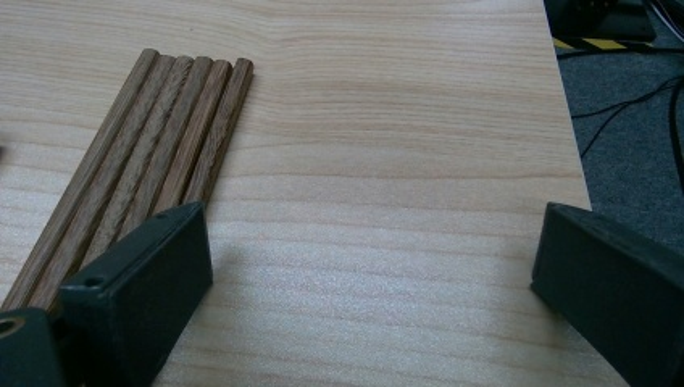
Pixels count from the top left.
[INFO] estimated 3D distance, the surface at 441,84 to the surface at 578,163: 5.3 centimeters.
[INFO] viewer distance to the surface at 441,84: 13.0 centimeters.
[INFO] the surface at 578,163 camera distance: 11.4 centimeters.
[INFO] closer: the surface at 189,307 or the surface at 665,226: The surface at 189,307.
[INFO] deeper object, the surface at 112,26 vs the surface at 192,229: The surface at 112,26.
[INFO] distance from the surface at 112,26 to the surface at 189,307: 13.4 centimeters.
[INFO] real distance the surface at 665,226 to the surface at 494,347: 91.0 centimeters.
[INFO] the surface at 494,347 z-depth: 8.9 centimeters.
